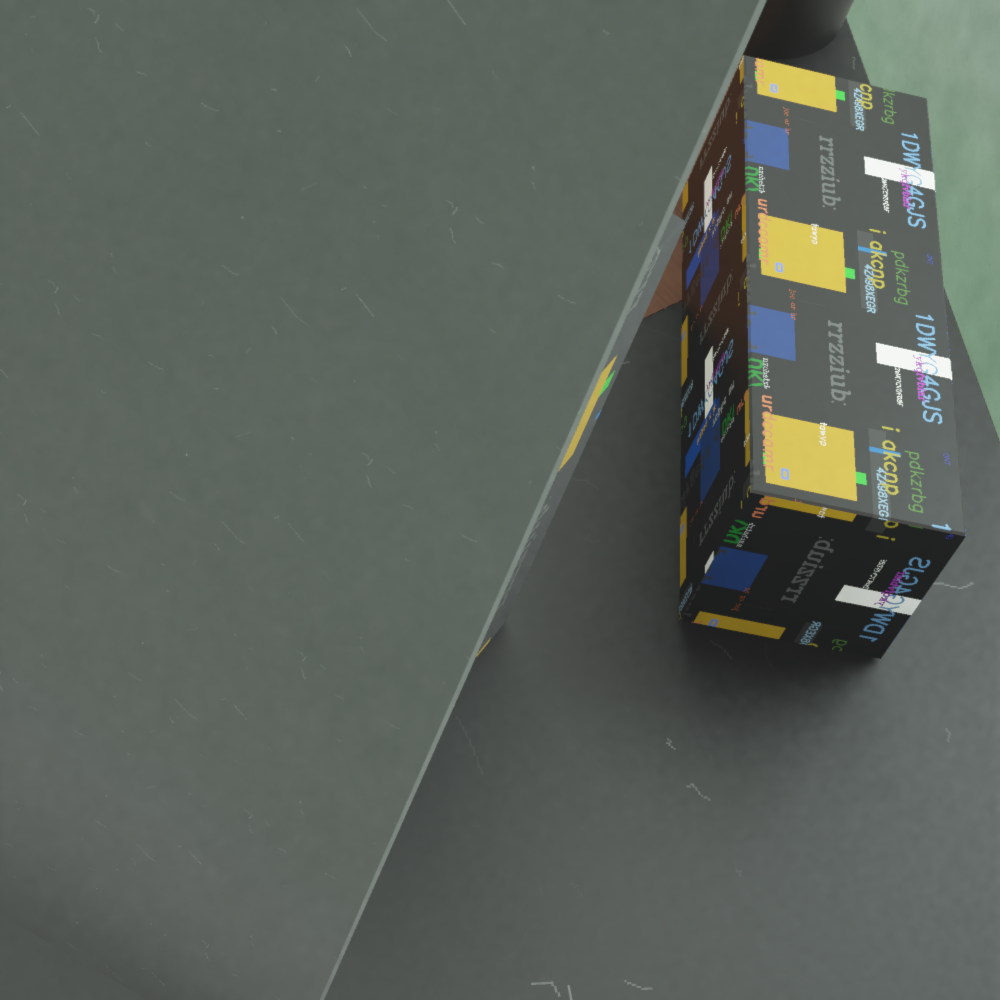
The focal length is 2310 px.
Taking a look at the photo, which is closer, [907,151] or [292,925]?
[292,925]

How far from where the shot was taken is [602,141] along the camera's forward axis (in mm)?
325

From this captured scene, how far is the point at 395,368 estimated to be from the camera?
0.375 m

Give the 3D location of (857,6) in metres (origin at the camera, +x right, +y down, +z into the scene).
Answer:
(0.271, -0.375, 1.753)

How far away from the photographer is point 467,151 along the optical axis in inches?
13.27

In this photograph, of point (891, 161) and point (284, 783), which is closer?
point (284, 783)

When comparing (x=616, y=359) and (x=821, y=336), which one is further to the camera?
(x=821, y=336)

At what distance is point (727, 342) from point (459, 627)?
15.24 inches

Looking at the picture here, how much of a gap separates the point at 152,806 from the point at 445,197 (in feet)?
0.680

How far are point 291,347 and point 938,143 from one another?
131.0 centimetres

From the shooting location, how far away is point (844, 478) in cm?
73.1

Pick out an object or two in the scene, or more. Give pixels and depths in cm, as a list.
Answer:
- box (814, 365): 75.8 cm

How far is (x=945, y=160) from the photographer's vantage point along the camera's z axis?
5.305ft

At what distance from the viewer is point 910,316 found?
0.783 meters

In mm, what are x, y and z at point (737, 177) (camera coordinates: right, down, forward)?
(84, -114, 817)

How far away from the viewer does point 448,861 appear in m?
0.699

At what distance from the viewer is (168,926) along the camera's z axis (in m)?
0.540

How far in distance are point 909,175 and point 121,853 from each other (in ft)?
1.405
